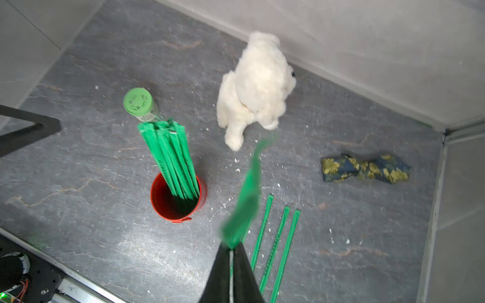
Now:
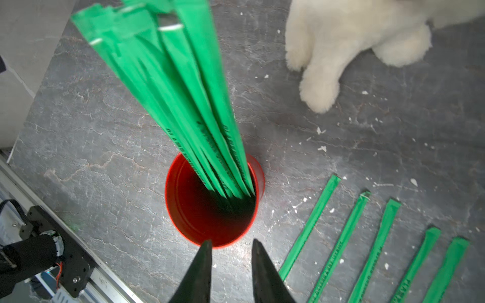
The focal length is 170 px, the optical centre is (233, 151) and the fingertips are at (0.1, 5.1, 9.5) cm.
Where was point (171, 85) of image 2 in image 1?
[169, 147]
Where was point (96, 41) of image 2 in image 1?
[141, 131]
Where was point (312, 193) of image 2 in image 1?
[233, 195]
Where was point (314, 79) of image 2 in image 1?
[230, 134]
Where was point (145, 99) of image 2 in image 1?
[154, 149]
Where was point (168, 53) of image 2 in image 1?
[171, 139]
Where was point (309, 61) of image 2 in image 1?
[227, 125]
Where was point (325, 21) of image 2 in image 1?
[231, 112]
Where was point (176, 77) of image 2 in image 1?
[171, 144]
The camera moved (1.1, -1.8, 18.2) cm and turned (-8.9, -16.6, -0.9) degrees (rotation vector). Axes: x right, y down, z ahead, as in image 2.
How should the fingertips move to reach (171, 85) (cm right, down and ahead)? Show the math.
Match in image 1: (169, 147)
Lens distortion: small
With the camera's turn undone = (169, 147) rotated by (8.9, 16.6, 0.9) degrees = (221, 121)
Disparity in x = 221 - 171 = 50 px
Pixels from centre = 221 - 233 = -12 px
Depth = (focal length · move right - pixels from centre · move ahead) / disparity = (170 · 1.1 - (-12) · 18.2) / 50 = (187 - (-218.4)) / 50 = 405.4 / 50 = 8.1 cm
Right of the camera ≈ -3.0 cm
Down from the camera ≈ -2.9 cm
From the fingertips = (right, down, depth) - fingertips = (-3.0, -2.9, 8.1) - (0.1, 5.1, 9.5) = (-3.1, -8.0, -1.4) cm
Would closing now pinch that exact spot? no
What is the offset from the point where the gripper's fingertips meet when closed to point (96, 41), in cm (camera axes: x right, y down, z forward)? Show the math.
Match in image 1: (141, 131)
Lens distortion: small
With the camera's turn undone = (141, 131) rotated by (8.9, 16.6, 0.9) degrees = (196, 106)
Disparity in x = 196 - 96 = 100 px
Pixels from centre = 196 - 233 = -37 px
Depth = (focal length · move right - pixels from centre · move ahead) / disparity = (170 · 1.1 - (-37) · 18.2) / 100 = (187 - (-673.4)) / 100 = 860.4 / 100 = 8.6 cm
Right of the camera ≈ -7.0 cm
Down from the camera ≈ -5.2 cm
From the fingertips = (right, down, depth) - fingertips = (-7.0, -5.2, 8.6) - (0.1, 5.1, 9.5) = (-7.1, -10.3, -0.9) cm
Would closing now pinch that exact spot? no
